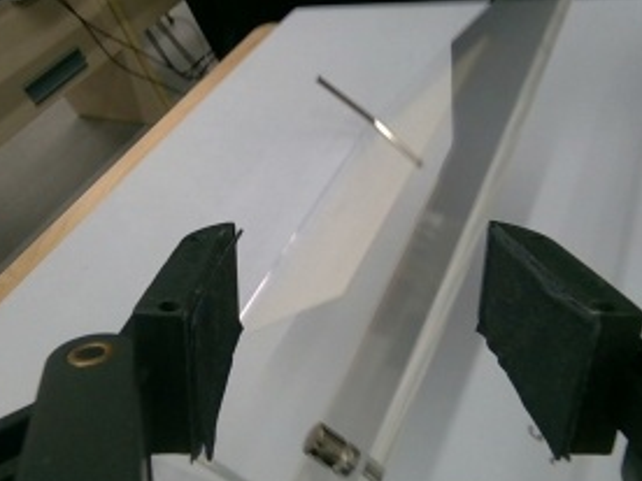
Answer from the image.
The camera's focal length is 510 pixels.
Question: For the log: distance between point 368,191 and point 89,198 (inches)? Round it. Reply in plain English.
Answer: The straight-line distance between point 368,191 and point 89,198 is 13 inches.

Question: For the log: distance between point 429,405 and point 98,26 (inches)? Round it. Reply in plain English.
Answer: The straight-line distance between point 429,405 and point 98,26 is 63 inches.

Question: For the log: distance between point 573,305 and point 429,377 (inches)? Round it. Reply in plain English.
Answer: The straight-line distance between point 573,305 and point 429,377 is 9 inches.

Question: Determine whether point 368,191 or point 152,196 is closer to the camera. Reply in plain English.
Answer: Of point 368,191 and point 152,196, the one in front from the camera's view is point 368,191.

Question: How far away does point 98,26 sit from the point where this was shot (inches)? Round it. Reply in plain English.
Answer: As far as I can tell, point 98,26 is 59 inches from the camera.

Question: Is the distance from the camera to point 89,198 smaller than the distance from the camera to point 573,305? Reply YES or NO.
Answer: NO

